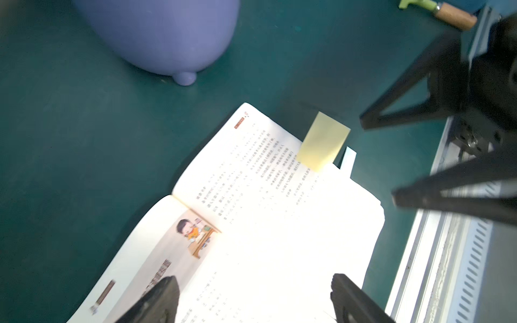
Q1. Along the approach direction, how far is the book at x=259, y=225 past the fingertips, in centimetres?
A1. 11.1 cm

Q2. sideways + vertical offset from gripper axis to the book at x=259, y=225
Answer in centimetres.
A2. 0.4 cm right, 7.8 cm down

